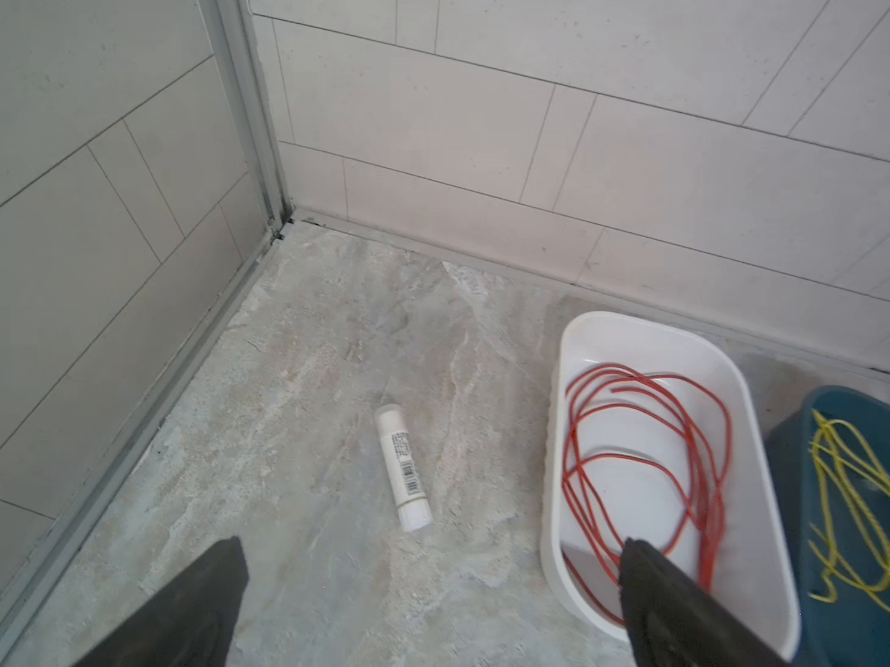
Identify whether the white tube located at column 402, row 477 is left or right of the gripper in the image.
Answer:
Left
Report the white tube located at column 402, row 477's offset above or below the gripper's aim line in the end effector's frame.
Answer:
Down 16.2 centimeters
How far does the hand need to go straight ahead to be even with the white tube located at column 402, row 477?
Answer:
18.2 centimeters
